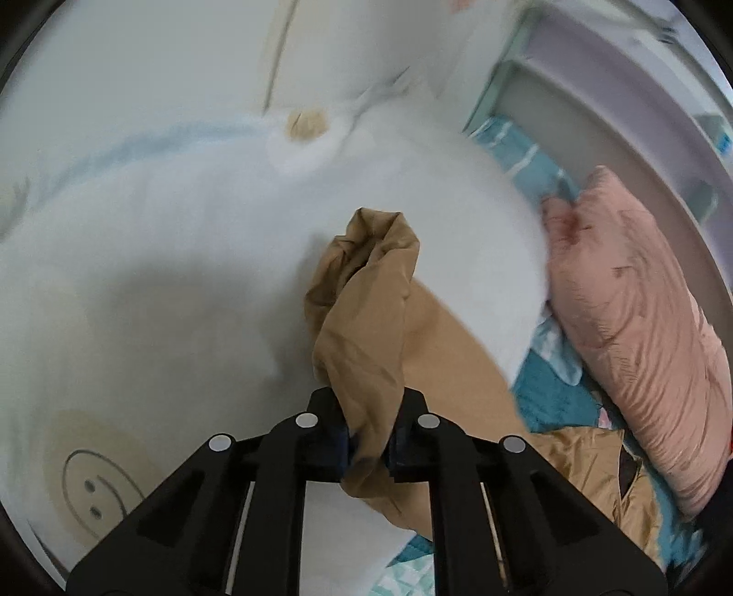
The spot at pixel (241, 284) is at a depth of 6 inches.
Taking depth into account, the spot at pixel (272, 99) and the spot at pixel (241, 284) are 9 inches apart.
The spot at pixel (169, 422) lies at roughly 4 inches from the camera.
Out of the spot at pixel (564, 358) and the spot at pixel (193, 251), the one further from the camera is the spot at pixel (564, 358).
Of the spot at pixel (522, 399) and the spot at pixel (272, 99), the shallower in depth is the spot at pixel (272, 99).
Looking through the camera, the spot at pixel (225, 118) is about 8 inches away.
